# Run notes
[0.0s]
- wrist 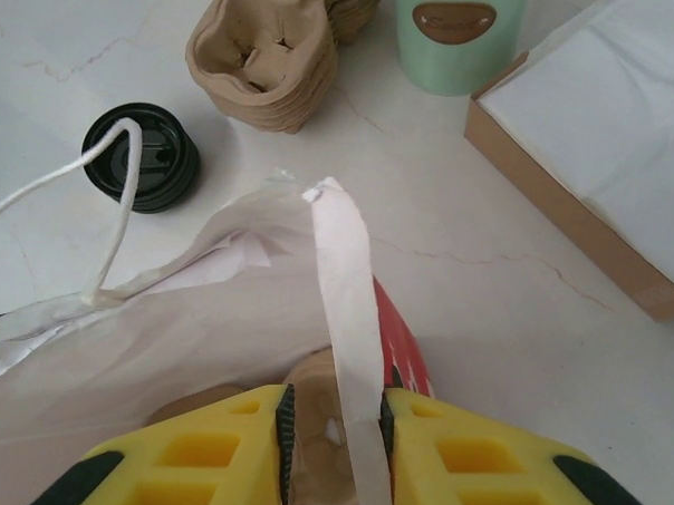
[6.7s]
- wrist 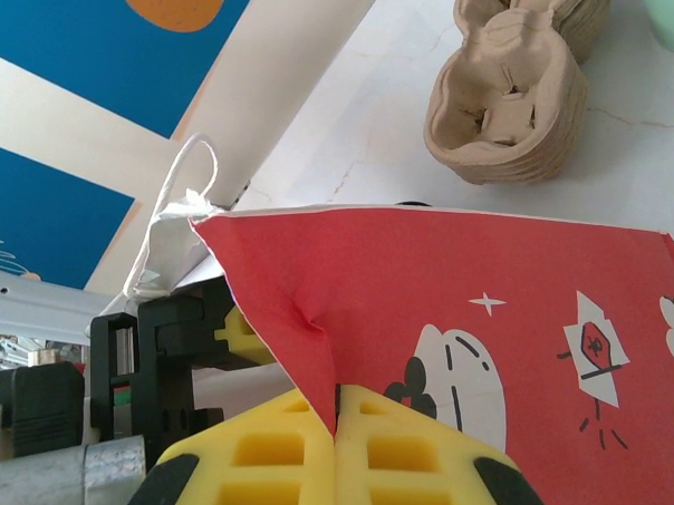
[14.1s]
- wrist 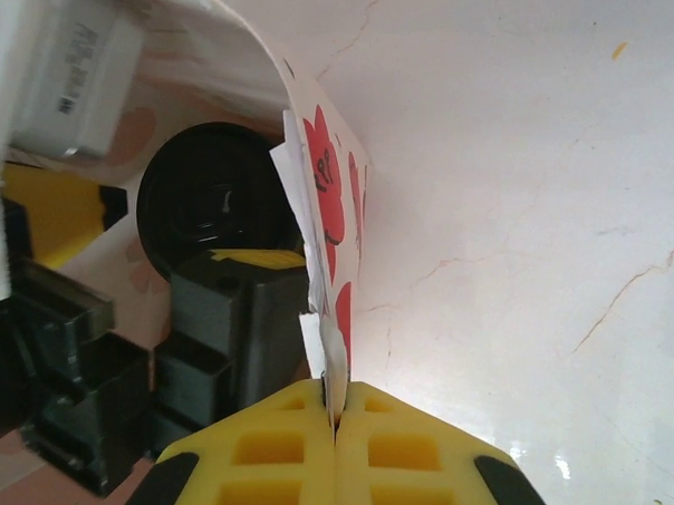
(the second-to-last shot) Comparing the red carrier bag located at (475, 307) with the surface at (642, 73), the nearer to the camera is the red carrier bag located at (475, 307).
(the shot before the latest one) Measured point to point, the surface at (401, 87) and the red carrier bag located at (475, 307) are 460 mm apart.
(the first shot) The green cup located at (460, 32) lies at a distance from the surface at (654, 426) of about 308 mm.
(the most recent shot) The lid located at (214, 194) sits 216 mm from the camera.
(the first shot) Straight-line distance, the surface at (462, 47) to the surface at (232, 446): 345 mm.
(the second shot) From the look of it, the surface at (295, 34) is 706 mm from the camera.
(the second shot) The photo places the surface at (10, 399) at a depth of 73 mm.
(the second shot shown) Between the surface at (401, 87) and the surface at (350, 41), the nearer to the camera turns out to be the surface at (401, 87).
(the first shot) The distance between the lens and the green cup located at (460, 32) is 322 mm.
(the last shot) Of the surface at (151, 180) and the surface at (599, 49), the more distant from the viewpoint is the surface at (599, 49).
